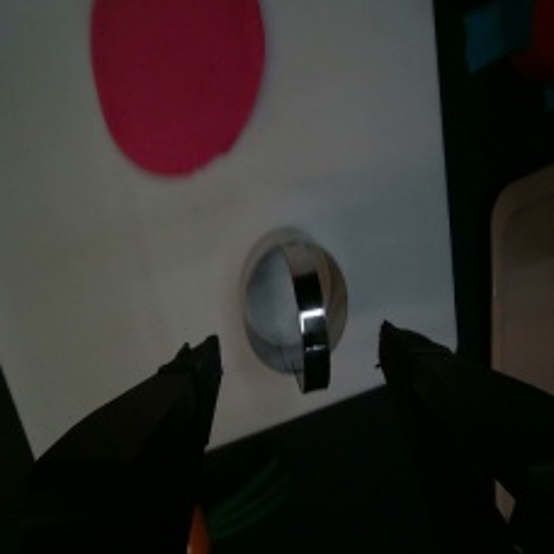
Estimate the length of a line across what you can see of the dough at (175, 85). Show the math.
Actual span: about 8.5 cm
Endpoints: (95, 85), (258, 85)
Span in the image = 258 - 95 = 163 px
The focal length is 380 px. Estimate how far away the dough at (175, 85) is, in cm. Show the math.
Depth = focal length * actual span / span in the image = 380 * 8.5 / 163 = 19.8 cm
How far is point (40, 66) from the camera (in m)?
0.19
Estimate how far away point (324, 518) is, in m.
0.28
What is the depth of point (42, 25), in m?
0.19
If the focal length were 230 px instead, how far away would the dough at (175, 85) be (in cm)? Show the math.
Depth = focal length * actual span / span in the image = 230 * 8.5 / 163 = 12.0 cm
